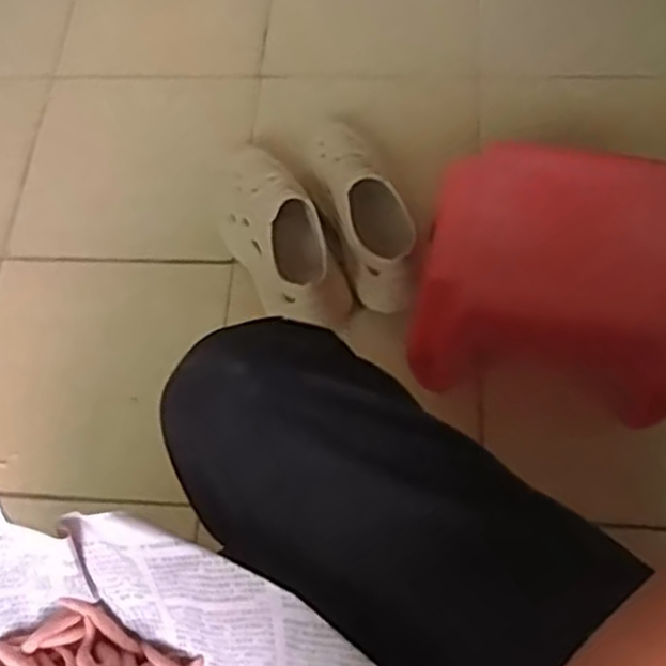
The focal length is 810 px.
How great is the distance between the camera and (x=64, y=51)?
118.2 cm

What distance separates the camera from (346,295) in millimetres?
946

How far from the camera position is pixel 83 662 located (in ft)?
1.35

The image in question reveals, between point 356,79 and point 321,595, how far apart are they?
0.92 meters

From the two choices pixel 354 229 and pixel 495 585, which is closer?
pixel 495 585

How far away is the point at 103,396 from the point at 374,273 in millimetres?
349

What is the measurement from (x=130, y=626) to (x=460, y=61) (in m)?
0.93

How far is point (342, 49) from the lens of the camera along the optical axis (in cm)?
120.6

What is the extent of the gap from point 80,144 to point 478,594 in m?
0.94

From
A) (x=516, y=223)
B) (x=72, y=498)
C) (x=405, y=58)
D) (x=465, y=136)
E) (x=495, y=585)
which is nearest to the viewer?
(x=495, y=585)

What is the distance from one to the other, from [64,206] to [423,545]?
887 millimetres

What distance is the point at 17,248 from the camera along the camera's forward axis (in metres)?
1.09

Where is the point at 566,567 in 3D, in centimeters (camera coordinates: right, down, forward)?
(11.2, 11.3, 39.2)

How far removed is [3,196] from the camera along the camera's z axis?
43.56 inches

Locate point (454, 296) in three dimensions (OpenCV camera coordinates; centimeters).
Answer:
(12.3, -3.7, 82.2)

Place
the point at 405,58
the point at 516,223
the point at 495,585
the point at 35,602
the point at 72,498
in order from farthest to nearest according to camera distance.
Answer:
the point at 405,58 > the point at 72,498 > the point at 516,223 > the point at 35,602 > the point at 495,585

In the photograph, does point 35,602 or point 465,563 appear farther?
point 35,602

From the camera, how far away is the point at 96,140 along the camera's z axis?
1.13 m

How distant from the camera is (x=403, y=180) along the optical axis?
101.8 centimetres

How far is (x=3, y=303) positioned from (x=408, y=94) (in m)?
0.62

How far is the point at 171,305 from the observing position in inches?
39.30

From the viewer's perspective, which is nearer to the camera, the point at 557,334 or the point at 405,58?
the point at 557,334

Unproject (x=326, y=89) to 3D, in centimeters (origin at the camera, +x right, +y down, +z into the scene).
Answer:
(-0.9, -35.4, 118.2)
